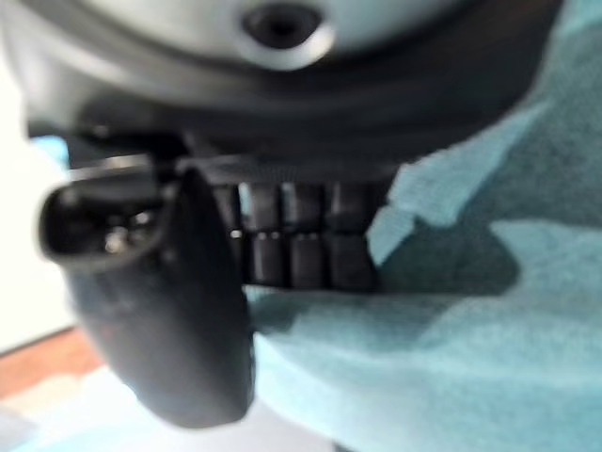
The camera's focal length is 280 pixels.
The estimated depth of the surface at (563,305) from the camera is 8.3 cm.
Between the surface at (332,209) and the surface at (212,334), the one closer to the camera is the surface at (212,334).
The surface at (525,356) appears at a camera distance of 8.7 cm.
